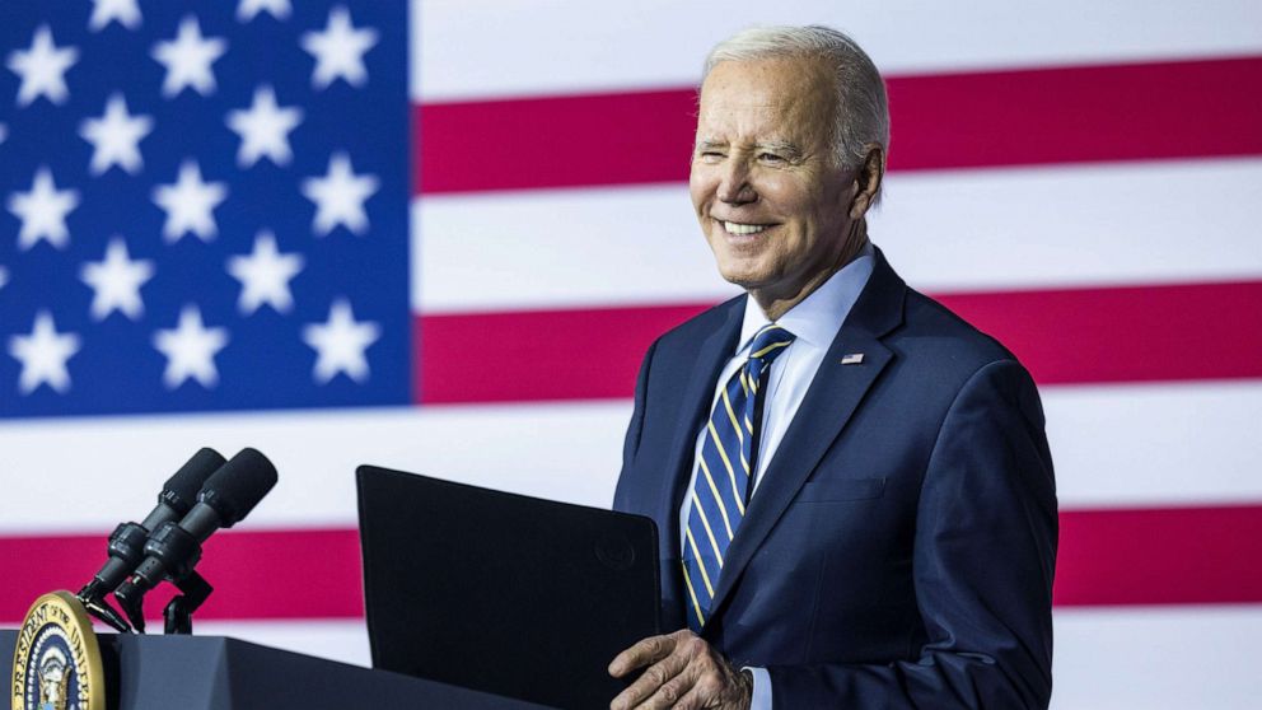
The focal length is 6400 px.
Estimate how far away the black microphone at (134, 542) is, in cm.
543.0
